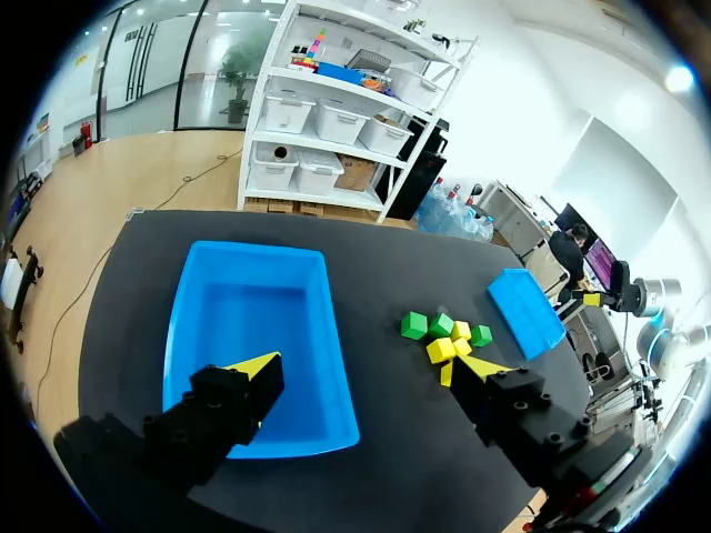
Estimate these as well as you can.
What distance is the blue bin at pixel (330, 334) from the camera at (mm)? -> 230
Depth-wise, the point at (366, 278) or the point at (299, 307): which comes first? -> point at (299, 307)
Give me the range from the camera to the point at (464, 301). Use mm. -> 470
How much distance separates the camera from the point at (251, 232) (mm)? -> 363
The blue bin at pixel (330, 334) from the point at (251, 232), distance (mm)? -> 246
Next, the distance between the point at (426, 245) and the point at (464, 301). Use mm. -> 165
